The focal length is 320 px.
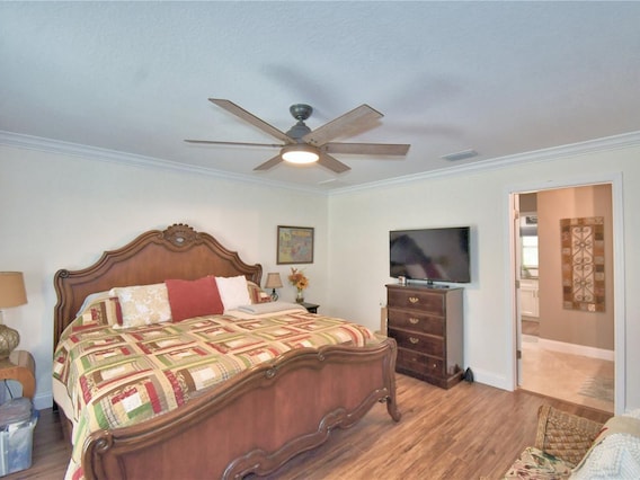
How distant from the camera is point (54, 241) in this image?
3.28 meters

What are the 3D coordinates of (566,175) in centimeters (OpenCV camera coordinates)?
(245, -64, 311)

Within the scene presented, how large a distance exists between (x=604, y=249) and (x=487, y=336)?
2.33 meters

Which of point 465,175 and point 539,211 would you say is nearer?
point 465,175

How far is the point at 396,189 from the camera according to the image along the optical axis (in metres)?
4.62

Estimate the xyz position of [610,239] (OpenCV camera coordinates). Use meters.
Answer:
(4.09, -0.01, 4.38)

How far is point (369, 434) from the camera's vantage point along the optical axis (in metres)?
2.68

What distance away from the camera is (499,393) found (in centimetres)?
337

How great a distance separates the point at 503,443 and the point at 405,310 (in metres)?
1.66

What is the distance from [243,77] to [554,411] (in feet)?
9.88

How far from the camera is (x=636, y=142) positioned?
2.70 meters

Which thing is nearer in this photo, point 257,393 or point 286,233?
point 257,393

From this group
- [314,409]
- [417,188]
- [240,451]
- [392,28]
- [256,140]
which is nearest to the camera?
[392,28]

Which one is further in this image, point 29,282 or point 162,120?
point 29,282

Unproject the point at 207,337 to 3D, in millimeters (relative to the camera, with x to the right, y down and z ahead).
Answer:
(-889, 778, 2625)

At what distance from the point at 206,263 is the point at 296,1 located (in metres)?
3.35

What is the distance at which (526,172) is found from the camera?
3377 mm

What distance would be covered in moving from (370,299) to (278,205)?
2.01m

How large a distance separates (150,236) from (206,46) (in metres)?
2.65

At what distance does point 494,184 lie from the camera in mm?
3612

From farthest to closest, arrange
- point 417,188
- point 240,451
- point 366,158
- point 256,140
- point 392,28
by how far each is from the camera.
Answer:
point 417,188, point 366,158, point 256,140, point 240,451, point 392,28

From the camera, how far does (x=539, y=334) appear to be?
506 centimetres

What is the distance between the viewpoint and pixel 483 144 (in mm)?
3062
